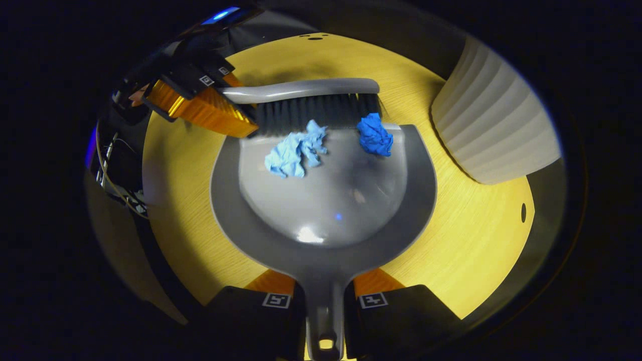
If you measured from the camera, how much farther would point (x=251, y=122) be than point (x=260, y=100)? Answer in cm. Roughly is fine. By about 2 centimetres.
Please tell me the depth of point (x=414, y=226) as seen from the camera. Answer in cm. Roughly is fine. 11 centimetres from the camera.
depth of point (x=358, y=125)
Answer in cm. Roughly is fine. Looks like 14 centimetres.
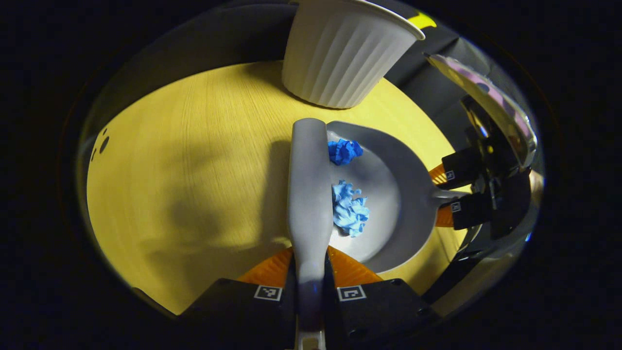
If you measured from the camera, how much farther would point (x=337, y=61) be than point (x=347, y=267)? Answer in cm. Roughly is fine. By about 5 centimetres.
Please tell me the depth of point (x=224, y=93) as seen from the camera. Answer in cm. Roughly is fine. 22 centimetres from the camera.
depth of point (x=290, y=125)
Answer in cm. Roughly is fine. Looks like 22 centimetres.
